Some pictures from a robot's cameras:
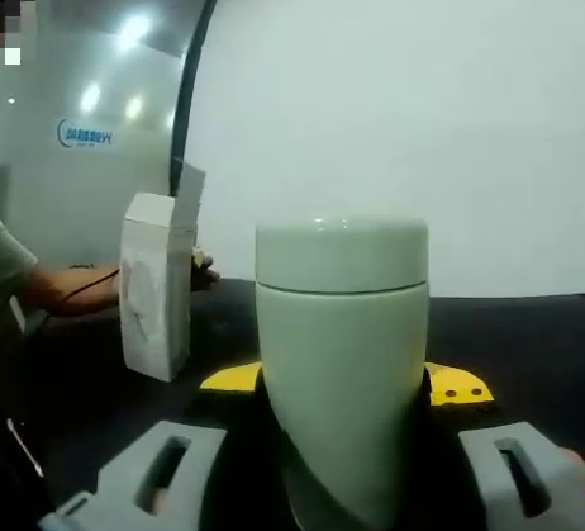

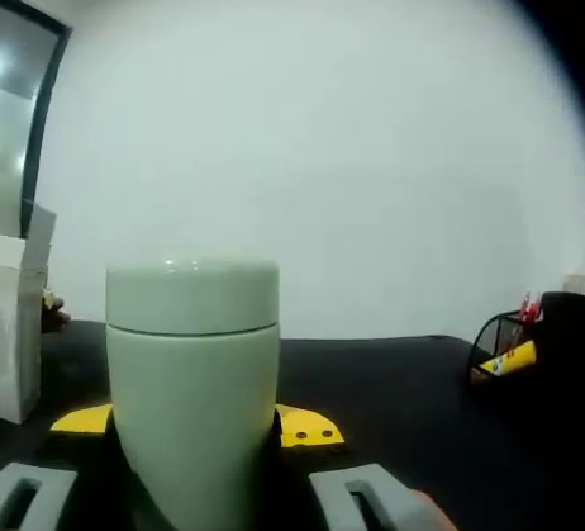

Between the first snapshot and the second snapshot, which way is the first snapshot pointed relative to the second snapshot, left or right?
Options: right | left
left

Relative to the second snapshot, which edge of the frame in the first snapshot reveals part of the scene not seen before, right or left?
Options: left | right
left

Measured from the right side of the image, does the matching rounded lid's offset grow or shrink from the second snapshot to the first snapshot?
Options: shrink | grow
shrink

